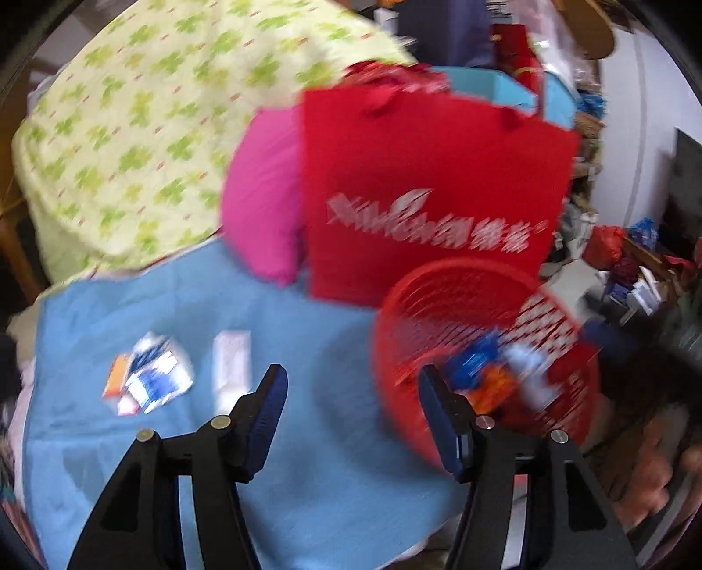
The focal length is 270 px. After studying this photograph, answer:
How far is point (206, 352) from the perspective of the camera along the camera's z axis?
36.3 cm

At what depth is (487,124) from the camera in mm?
189

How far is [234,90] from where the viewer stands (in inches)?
21.15

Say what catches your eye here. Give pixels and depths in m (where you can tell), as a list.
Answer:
- blue cloth (322, 468): 0.245 m
- red paper bag (430, 193): 0.254 m
- red mesh basket (439, 307)
- green clover-print quilt (132, 132)

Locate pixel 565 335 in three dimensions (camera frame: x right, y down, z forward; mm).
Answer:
(238, 38, 226)

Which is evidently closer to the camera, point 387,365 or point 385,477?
point 387,365

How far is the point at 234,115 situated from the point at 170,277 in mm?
502

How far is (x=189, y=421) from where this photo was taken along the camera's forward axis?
0.275 metres

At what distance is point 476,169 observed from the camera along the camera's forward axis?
22.5 cm

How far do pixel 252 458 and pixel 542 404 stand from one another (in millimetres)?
251

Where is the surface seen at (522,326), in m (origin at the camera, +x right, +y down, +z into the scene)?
(0.213, 0.031, 0.284)

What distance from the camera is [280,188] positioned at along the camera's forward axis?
1.386ft

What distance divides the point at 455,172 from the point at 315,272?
0.249 metres

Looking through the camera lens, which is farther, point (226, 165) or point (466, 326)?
point (226, 165)

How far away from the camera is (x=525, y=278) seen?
268 millimetres

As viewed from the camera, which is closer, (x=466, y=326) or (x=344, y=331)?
(x=466, y=326)

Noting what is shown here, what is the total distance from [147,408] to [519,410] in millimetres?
466

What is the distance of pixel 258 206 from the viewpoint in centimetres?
44.4
